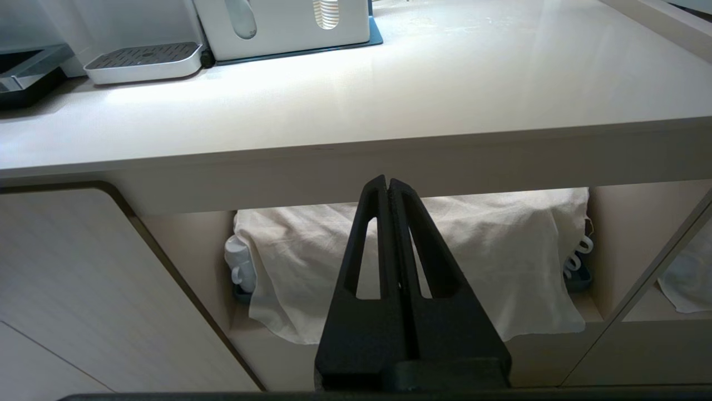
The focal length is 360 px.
Question: Report the depth value at pixel (x=302, y=326).
Answer: about 79.1 centimeters

Question: Quick one: how much further out is pixel (x=265, y=29) than the counter near (x=389, y=83)?
Answer: about 8.5 centimeters

Question: How much distance separates the camera from pixel (x=63, y=203)?
Answer: about 48.2 centimeters

Question: Give me the depth of pixel (x=658, y=157).
Answer: about 44.0 centimeters

Question: Compute the depth of pixel (x=559, y=367) in camera coordinates.
Answer: about 90.8 centimeters

Question: Camera distance of pixel (x=254, y=170)?
Answer: about 45.0 centimeters

Question: Please verify whether the lens is less than 82 centimeters from pixel (x=110, y=192).
Answer: yep

